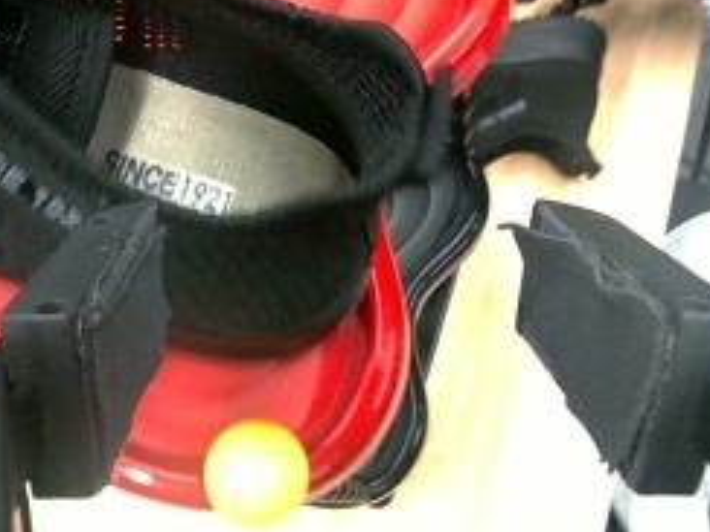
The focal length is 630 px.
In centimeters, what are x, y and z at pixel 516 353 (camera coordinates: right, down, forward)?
(12.9, 7.0, 52.5)

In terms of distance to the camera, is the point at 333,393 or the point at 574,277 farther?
the point at 333,393

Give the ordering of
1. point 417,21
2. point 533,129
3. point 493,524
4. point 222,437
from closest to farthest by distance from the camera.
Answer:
point 222,437 < point 417,21 < point 493,524 < point 533,129

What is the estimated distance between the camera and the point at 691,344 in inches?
3.05

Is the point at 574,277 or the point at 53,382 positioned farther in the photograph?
the point at 574,277

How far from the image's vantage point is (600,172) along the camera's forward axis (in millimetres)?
560

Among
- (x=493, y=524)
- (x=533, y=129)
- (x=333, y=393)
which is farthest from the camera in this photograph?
(x=533, y=129)

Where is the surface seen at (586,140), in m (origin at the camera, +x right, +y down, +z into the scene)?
(0.193, -0.105, 0.546)

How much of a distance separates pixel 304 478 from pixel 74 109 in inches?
5.44

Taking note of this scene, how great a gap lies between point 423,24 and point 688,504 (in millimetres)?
429

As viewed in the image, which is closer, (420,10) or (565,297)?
(565,297)

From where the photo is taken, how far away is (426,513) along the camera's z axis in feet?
1.626

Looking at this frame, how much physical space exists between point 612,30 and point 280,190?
508 mm

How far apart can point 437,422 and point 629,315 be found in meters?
0.449

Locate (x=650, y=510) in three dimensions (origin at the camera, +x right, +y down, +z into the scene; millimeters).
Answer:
(227, 190, 512)

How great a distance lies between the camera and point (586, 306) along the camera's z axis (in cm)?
9.3

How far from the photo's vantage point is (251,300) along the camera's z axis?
186 millimetres

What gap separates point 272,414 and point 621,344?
0.144m

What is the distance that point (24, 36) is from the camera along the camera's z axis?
196 millimetres

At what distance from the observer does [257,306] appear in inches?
7.34

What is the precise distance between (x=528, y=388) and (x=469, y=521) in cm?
11.2

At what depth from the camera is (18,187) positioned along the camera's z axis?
0.177 meters

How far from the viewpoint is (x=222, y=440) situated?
0.187 metres
